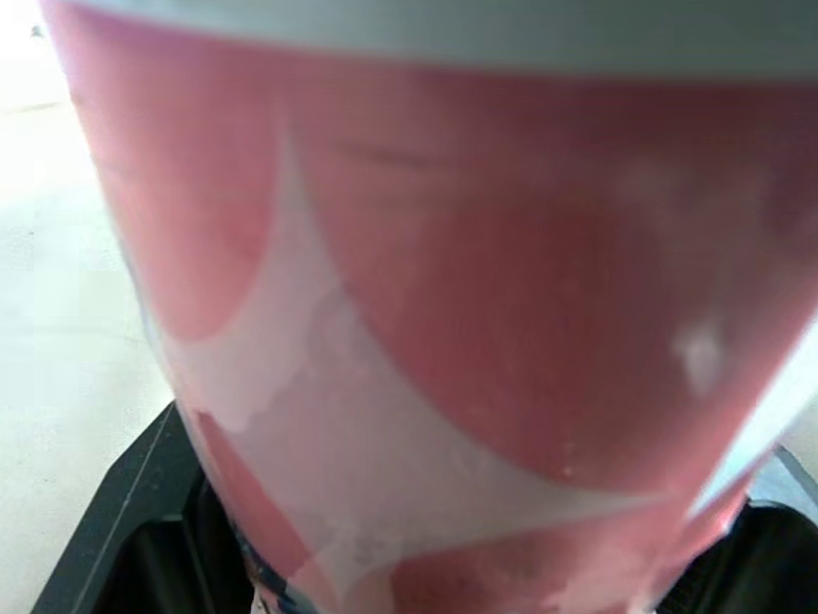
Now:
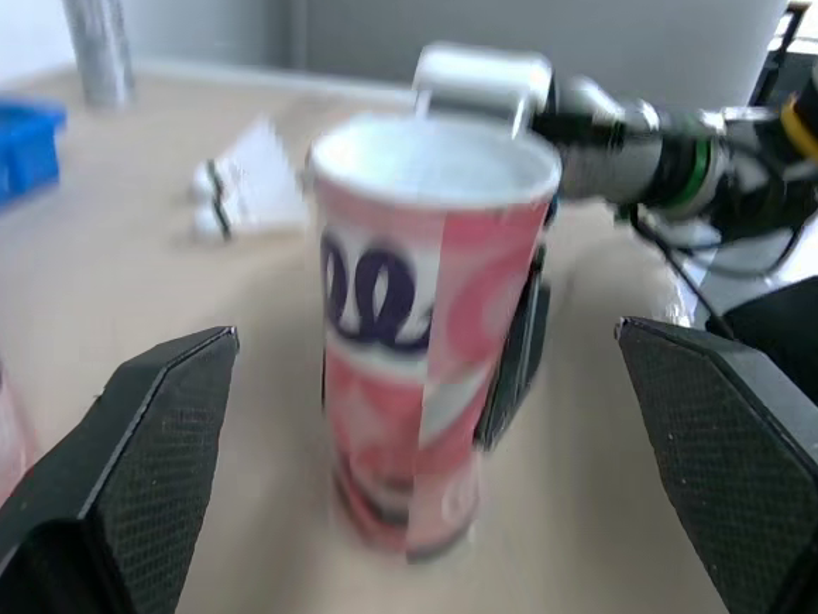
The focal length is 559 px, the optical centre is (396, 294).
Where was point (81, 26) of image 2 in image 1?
out of view
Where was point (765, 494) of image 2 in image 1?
on the gripper
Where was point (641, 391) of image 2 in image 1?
on the gripper
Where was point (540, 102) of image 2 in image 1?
out of view
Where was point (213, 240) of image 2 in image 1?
out of view
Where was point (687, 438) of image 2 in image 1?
on the gripper
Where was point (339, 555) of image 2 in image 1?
out of view
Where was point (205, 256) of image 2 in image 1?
out of view
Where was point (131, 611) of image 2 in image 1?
on the gripper
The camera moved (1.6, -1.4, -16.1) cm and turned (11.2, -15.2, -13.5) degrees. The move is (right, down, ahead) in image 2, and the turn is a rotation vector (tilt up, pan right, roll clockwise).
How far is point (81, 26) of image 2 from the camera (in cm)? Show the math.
In image 1: out of view, so can't triangulate
Depth by eye ≈ 58.0 cm
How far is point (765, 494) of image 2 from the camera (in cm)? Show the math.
In image 1: it moves with the camera, so can't triangulate
Depth by eye ≈ 6.4 cm
